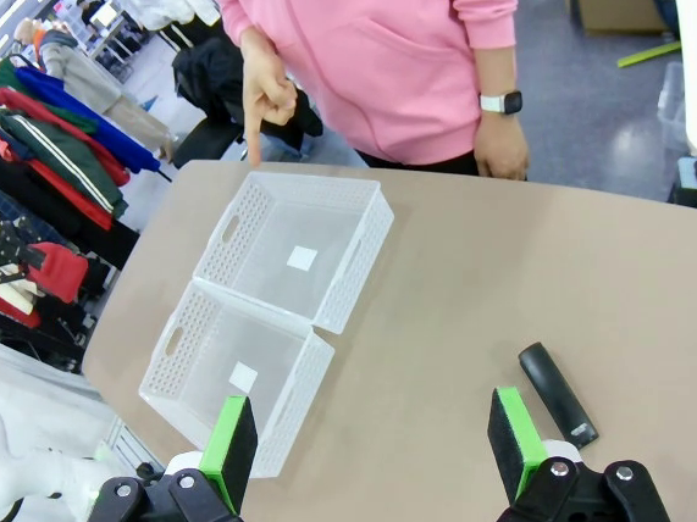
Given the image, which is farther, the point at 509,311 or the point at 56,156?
the point at 56,156

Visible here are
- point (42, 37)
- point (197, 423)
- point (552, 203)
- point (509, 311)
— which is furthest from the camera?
point (42, 37)

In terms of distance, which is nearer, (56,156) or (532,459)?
(532,459)

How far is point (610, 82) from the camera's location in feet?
5.250

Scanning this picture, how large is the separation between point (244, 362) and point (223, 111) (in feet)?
6.173

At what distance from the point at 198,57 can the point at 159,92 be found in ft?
7.135

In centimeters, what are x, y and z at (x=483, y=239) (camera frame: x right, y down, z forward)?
(17.4, -2.8, 55.3)

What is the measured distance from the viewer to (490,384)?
1.523 feet

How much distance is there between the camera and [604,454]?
364 mm

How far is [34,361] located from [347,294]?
2.095 meters

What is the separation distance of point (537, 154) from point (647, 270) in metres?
1.367

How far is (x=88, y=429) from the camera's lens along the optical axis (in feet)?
6.038

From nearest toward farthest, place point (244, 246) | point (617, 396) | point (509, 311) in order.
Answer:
1. point (617, 396)
2. point (509, 311)
3. point (244, 246)

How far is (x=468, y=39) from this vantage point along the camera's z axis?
530mm

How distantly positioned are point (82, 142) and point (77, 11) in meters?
3.868

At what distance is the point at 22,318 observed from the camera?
1.763m

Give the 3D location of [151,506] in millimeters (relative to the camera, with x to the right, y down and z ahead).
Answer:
(-47, 58, 87)

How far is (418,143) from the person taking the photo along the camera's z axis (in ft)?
2.286

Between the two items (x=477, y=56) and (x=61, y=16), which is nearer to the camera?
(x=477, y=56)

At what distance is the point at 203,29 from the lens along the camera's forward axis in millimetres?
2199

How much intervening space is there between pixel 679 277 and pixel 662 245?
0.147 ft

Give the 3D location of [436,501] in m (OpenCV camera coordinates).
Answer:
(0.095, 0.264, 0.431)

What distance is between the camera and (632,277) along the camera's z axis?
0.429m
